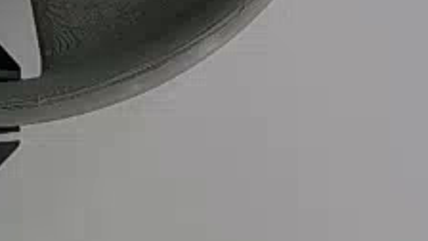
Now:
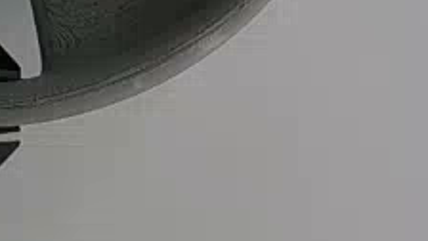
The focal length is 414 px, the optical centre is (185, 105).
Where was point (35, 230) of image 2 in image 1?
[48, 212]
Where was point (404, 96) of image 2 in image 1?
[398, 87]
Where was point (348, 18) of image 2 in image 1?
[344, 12]
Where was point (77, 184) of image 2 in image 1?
[86, 170]
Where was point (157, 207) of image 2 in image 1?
[161, 192]
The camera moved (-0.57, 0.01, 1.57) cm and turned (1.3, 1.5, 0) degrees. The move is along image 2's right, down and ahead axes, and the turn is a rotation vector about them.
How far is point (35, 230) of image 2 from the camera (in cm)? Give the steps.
Same point in image 1: (48, 212)
Lens distortion: small
Corrected for the turn = (48, 212) rotated by (-1.3, -1.5, 0) degrees = (35, 223)
Parallax in y = 223 − 230 = -7 px, too small to triangulate
Depth by eye ≈ 26.1 cm
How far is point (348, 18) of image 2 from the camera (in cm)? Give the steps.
Same point in image 1: (344, 12)
Lens distortion: small
Corrected for the turn = (344, 12) rotated by (-1.3, -1.5, 0) degrees = (331, 23)
Parallax in x = 331 − 348 = -17 px
Pixels from centre = 331 − 185 = 146 px
Depth = (focal length × move right − pixels from centre × move ahead) ÷ parallax = (414 × (-0.57) − 146 × 1.57) ÷ (-17) = (-235.98 − 229.22) ÷ (-17) = -465.2 ÷ (-17) = 27.4 cm
